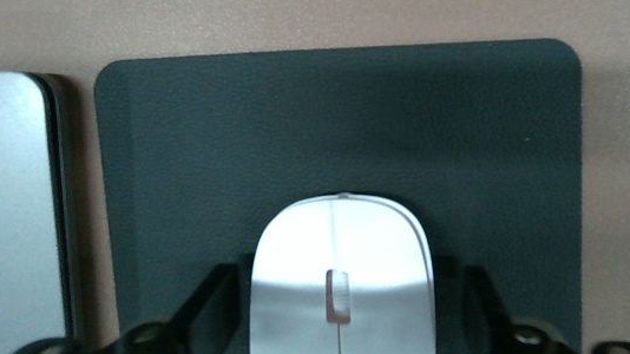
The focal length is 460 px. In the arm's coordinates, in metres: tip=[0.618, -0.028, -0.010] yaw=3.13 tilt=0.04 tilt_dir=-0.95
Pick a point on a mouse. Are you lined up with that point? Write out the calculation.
Mouse: pixel (342, 297)
Going straight down, the gripper lands at: (350, 298)
Error right in the image ≈ 0.000 m
Error up in the image ≈ 0.013 m
Image right, in the arm's axes = (cos(yaw), sin(yaw)) = (cos(3.13), sin(3.13)) = (-1.000, 0.012)
Image up, in the arm's axes = (-sin(yaw), cos(yaw)) = (-0.012, -1.000)
Move = error right · image right + error up · image up = 0.000 · (-1.000, 0.012) + 0.013 · (-0.012, -1.000) = (0.000, -0.013) m
Goal = tip + move = (0.618, -0.028) + (0.000, -0.013) = (0.618, -0.041) m
Distance to move = √(0.000² + (-0.013)²) = 0.013 m
Lined up (within 0.02 m)? 0.013 < 0.02, so yes
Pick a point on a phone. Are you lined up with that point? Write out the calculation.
Phone: pixel (38, 303)
Going straight down, the gripper lands at: (350, 298)
Error right in the image ≈ -0.101 m
Error up in the image ≈ 0.008 m
Image right, in the arm's axes = (cos(yaw), sin(yaw)) = (cos(3.13), sin(3.13)) = (-1.000, 0.012)
Image up, in the arm's axes = (-sin(yaw), cos(yaw)) = (-0.012, -1.000)
Move = error right · image right + error up · image up = -0.101 · (-1.000, 0.012) + 0.008 · (-0.012, -1.000) = (0.101, -0.009) m
Goal = tip + move = (0.618, -0.028) + (0.101, -0.009) = (0.719, -0.037) m
Distance to move = √(0.101² + (-0.009)²) = 0.101 m
Lined up (within 0.02 m)? 0.101 ≥ 0.02, so no
